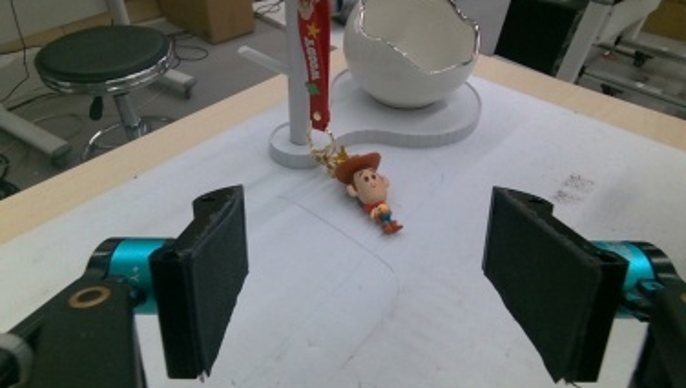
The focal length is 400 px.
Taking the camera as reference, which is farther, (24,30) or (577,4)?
(577,4)

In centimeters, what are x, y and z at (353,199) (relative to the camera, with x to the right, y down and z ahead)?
(0.8, 0.5, 33.3)

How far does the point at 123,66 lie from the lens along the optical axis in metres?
0.899

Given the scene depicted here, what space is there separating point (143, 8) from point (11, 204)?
232.7 centimetres

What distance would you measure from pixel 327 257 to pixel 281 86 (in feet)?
0.963

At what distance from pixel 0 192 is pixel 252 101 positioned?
1.172 m

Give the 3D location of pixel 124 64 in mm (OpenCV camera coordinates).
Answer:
(-511, -303, 904)

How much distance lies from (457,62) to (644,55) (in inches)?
94.24

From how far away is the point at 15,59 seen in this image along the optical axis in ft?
5.239

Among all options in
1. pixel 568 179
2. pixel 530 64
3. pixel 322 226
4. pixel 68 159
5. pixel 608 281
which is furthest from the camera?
pixel 530 64

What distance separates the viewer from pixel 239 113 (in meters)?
0.450

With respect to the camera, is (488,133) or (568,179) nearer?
(568,179)

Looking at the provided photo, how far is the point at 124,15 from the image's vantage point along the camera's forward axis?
1593mm

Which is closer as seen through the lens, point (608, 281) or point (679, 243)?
point (608, 281)

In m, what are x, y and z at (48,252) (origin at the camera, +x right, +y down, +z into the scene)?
(-0.211, 0.042, 0.274)

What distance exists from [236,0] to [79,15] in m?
0.772

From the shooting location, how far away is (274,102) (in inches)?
18.42

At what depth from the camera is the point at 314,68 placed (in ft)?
0.972

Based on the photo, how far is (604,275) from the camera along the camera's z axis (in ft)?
0.219

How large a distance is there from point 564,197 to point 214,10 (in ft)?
6.790

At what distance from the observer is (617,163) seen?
1.291ft

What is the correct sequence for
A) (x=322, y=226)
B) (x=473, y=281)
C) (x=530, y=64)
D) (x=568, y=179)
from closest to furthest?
1. (x=473, y=281)
2. (x=322, y=226)
3. (x=568, y=179)
4. (x=530, y=64)

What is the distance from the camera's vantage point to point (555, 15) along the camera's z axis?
180.5cm
